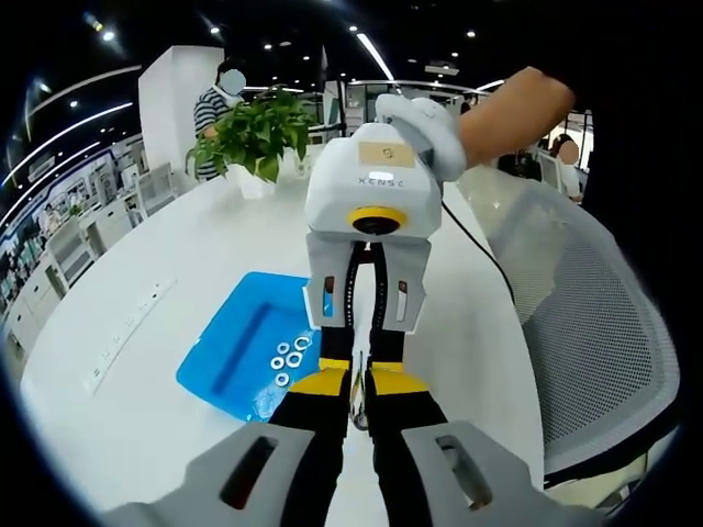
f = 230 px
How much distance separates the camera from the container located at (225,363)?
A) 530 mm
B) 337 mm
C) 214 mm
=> C)
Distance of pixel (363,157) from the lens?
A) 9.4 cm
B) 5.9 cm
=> A)
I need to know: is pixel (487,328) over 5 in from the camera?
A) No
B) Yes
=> B)
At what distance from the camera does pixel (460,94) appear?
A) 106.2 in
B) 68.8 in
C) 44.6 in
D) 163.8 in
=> D)
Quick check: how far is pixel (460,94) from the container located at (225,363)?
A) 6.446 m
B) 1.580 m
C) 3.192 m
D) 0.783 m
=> A)
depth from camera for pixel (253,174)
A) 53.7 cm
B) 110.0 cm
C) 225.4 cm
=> A)
